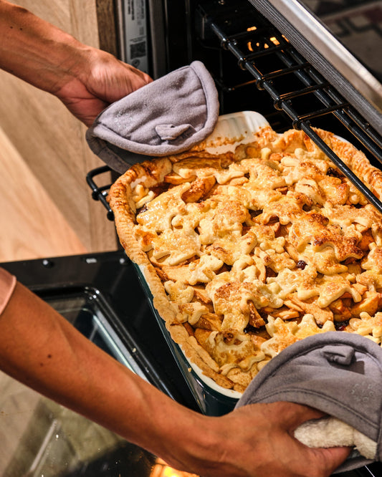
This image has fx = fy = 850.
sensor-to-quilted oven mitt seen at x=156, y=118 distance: 41.3in
